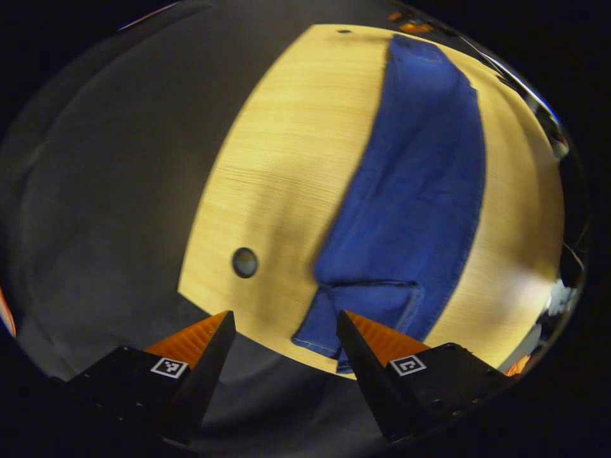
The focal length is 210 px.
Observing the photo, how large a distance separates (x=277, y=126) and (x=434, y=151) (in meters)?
0.270

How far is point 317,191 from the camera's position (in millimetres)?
304

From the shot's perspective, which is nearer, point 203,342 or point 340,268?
point 203,342

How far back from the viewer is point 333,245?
0.278m

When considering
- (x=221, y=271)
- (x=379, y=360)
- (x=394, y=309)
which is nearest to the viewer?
(x=379, y=360)

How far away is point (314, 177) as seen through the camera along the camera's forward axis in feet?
1.002

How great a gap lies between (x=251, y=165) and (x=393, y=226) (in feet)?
0.843

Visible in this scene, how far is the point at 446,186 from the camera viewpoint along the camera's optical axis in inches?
9.54

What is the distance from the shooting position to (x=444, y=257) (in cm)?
23.6

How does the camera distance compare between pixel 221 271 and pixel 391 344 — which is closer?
pixel 391 344

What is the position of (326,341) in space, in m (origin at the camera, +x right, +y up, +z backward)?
(0.038, -0.196, -0.271)

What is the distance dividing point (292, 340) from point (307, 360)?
5.4 cm

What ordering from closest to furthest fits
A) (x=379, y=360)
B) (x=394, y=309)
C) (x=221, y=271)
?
(x=379, y=360)
(x=394, y=309)
(x=221, y=271)

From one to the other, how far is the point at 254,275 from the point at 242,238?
0.074 meters

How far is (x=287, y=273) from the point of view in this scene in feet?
1.002

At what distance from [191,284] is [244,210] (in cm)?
21.1

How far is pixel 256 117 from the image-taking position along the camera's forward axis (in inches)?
13.04

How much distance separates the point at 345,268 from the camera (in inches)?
10.90

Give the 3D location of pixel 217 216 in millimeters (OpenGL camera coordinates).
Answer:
(-158, 26, -345)

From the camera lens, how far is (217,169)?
0.345 metres

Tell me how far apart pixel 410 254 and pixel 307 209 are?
16.7 cm

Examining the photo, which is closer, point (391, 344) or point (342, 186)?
point (391, 344)

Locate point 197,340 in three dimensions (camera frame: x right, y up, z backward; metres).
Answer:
(-0.063, -0.077, -0.092)
